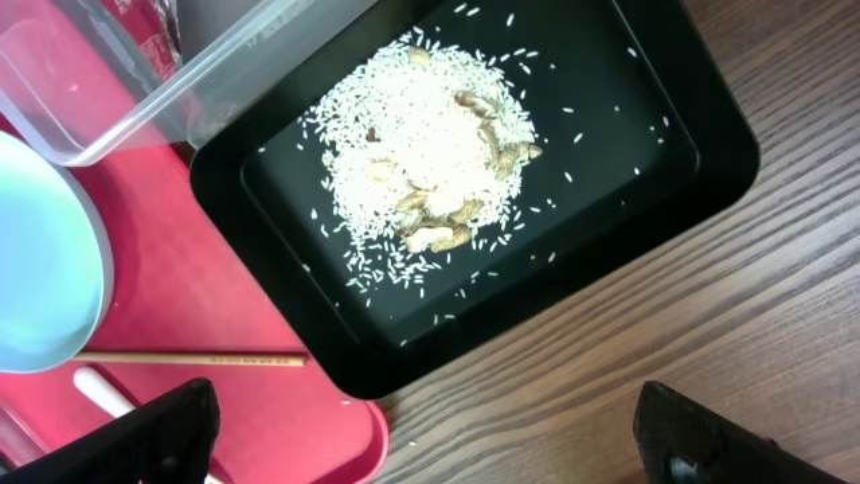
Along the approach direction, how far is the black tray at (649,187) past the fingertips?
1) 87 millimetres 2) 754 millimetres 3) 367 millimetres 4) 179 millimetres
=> 4
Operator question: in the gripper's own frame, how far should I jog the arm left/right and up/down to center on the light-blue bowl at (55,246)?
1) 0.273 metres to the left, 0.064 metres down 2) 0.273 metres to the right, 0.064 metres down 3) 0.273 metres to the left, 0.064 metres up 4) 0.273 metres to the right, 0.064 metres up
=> 1
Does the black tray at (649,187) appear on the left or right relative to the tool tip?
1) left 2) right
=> 2
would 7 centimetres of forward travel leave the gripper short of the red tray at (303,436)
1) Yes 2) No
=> 1
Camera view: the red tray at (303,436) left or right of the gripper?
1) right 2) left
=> 2
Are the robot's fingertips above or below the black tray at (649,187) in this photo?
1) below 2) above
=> 1
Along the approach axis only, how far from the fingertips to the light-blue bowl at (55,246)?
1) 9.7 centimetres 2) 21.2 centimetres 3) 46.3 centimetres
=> 2
